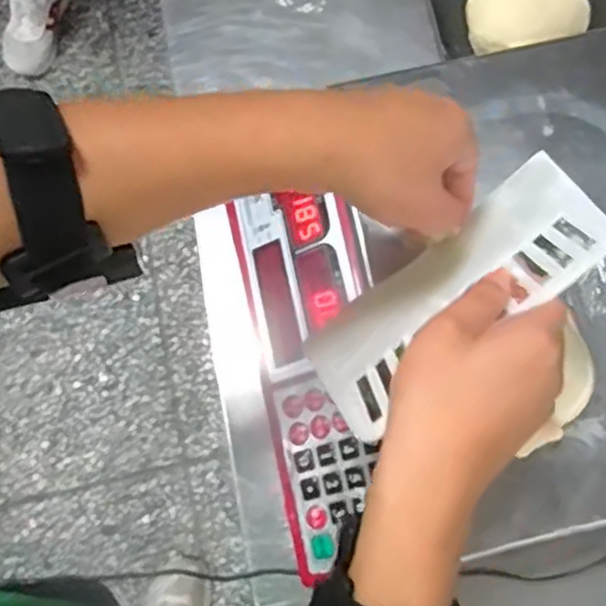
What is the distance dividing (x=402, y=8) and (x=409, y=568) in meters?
0.47

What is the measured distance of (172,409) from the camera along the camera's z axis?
51.98 inches

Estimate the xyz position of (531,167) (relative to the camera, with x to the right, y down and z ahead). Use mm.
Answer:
(127, -75, 392)

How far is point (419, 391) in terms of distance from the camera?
0.28 meters

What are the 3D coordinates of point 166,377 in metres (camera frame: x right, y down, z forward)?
(-0.243, 0.135, 1.338)

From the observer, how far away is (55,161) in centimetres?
24.3

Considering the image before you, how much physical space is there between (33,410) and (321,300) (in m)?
1.01

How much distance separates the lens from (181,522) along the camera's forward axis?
50.12 inches

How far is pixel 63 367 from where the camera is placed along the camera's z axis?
1347mm

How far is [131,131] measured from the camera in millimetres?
260

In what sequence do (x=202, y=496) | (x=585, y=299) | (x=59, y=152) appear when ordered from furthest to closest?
(x=202, y=496), (x=585, y=299), (x=59, y=152)

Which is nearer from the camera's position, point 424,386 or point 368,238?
point 424,386

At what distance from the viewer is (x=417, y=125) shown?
29.9cm

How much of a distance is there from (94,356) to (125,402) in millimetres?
102

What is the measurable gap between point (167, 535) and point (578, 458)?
1.01 m

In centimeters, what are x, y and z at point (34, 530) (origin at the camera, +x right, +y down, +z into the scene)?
(-45.6, 39.0, 127.8)

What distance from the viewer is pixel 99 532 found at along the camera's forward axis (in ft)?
4.16

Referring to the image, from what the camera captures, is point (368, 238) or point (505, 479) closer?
point (505, 479)

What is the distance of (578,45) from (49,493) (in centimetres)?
115.3

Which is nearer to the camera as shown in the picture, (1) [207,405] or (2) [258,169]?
(2) [258,169]

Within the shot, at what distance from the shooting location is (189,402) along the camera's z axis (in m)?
1.33

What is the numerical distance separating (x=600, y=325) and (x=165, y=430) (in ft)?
3.34

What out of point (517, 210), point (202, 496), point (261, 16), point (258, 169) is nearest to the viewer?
point (258, 169)
